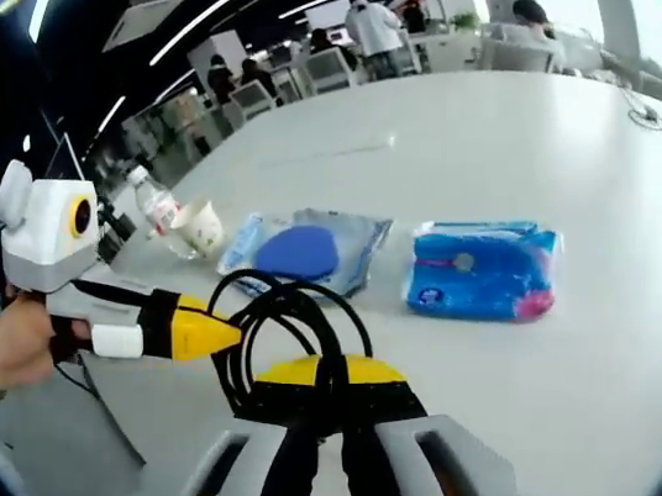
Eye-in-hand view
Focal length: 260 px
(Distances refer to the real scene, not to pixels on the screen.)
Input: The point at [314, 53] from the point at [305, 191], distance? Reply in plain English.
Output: Measured in 3D, the distance from the point at [314, 53] to the point at [305, 191] is 102.2 inches.
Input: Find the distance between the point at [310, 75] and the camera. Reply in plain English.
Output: The z-distance from the camera to the point at [310, 75] is 90.3 inches.
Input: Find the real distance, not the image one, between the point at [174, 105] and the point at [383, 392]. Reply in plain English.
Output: Measured in 3D, the distance from the point at [174, 105] to the point at [383, 392] is 228.5 inches.
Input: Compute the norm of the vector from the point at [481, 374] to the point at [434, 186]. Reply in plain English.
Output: As the crow flies, the point at [481, 374] to the point at [434, 186] is 9.4 inches.
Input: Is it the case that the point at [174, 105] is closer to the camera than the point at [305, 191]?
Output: no
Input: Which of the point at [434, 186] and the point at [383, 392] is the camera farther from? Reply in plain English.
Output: Given the point at [434, 186] and the point at [383, 392], the farther one from the lens is the point at [434, 186].
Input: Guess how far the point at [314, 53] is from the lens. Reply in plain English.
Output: The point at [314, 53] lies at roughly 85.1 inches from the camera.
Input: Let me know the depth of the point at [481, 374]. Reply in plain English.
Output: The point at [481, 374] appears at a camera distance of 6.1 inches.
